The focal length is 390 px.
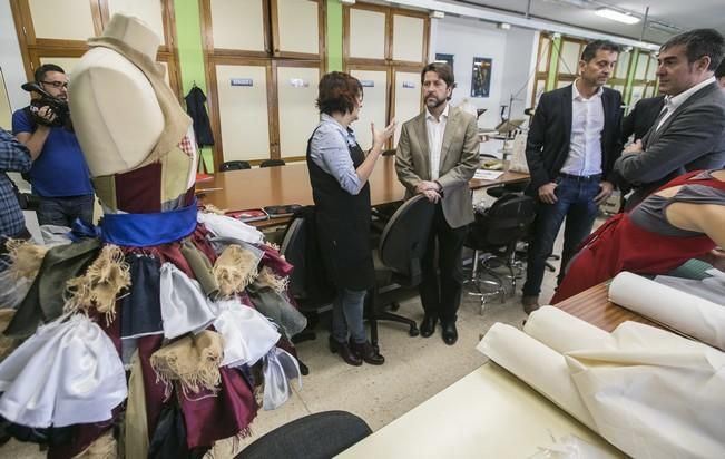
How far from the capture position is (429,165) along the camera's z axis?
86.7 inches

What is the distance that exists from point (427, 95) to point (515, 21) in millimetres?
3173

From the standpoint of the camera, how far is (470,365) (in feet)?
7.24

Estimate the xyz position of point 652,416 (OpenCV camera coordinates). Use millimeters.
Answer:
(509, 328, 684)

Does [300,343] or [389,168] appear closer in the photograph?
[300,343]

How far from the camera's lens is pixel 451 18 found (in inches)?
260

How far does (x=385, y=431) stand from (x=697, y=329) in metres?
0.82

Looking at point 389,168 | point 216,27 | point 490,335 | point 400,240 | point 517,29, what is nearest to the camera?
point 490,335

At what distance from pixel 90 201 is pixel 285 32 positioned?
125 inches

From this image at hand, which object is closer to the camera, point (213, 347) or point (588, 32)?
point (213, 347)

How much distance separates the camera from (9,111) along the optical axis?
349cm

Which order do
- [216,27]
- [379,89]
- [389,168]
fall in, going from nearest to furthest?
[389,168], [216,27], [379,89]

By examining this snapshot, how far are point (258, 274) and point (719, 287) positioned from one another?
53.8 inches

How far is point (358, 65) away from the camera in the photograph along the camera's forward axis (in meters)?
5.38

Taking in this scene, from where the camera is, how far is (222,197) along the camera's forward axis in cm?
246

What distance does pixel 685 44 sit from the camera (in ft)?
5.97

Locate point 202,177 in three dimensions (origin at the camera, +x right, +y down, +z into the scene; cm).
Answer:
(-123, -40, 298)

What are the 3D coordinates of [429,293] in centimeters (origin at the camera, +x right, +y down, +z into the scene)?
(42, 41, 247)

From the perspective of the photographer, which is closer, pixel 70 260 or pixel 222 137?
pixel 70 260

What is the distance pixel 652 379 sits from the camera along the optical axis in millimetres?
701

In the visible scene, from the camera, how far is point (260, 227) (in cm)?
200

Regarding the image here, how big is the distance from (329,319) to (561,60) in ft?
26.0

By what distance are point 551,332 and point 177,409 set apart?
34.1 inches
